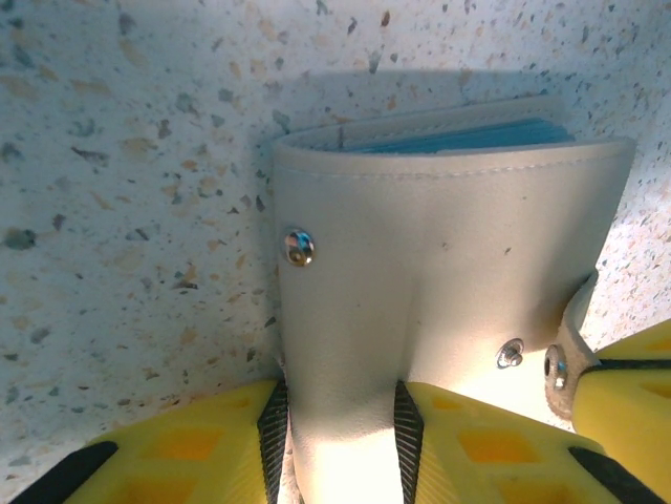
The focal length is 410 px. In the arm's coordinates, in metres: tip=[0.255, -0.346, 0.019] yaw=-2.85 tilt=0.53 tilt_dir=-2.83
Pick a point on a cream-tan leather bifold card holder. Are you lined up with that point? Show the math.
Cream-tan leather bifold card holder: pixel (440, 264)
Going straight down, the gripper lands at: (341, 401)
Gap right in the image ≈ 0.015 m
Gap up in the image ≈ 0.036 m
Image right, in the arm's axes = (cos(yaw), sin(yaw)) = (cos(-2.85), sin(-2.85)) = (-0.958, -0.287)
Image up, in the arm's axes = (-sin(yaw), cos(yaw)) = (0.287, -0.958)
Move = gap right · image right + gap up · image up = 0.015 · (-0.958, -0.287) + 0.036 · (0.287, -0.958) = (-0.004, -0.039) m
Target = tip + move = (0.255, -0.346) + (-0.004, -0.039) = (0.251, -0.385) m
Distance to move = √((-0.004)² + (-0.039)²) = 0.039 m
Lined up (within 0.02 m)? 0.039 ≥ 0.02, so no
